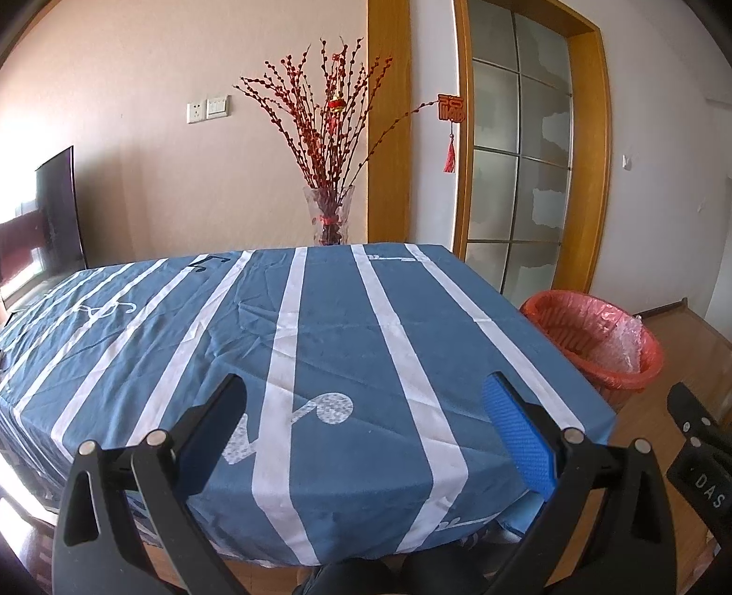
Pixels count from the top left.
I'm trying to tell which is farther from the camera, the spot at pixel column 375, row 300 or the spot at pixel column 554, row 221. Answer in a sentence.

Of the spot at pixel column 375, row 300 and the spot at pixel column 554, row 221, the one with the larger depth is the spot at pixel column 554, row 221.

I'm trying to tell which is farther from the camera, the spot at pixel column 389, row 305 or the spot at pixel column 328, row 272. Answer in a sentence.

Of the spot at pixel column 389, row 305 and the spot at pixel column 328, row 272, the one with the larger depth is the spot at pixel column 328, row 272.

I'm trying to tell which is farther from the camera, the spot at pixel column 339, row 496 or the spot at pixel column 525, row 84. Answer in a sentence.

Of the spot at pixel column 339, row 496 and the spot at pixel column 525, row 84, the one with the larger depth is the spot at pixel column 525, row 84.

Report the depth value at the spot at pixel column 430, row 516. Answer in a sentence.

The spot at pixel column 430, row 516 has a depth from the camera of 7.7 inches.

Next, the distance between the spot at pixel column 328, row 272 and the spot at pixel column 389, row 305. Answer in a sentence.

The spot at pixel column 328, row 272 and the spot at pixel column 389, row 305 sit about 6.5 inches from each other.

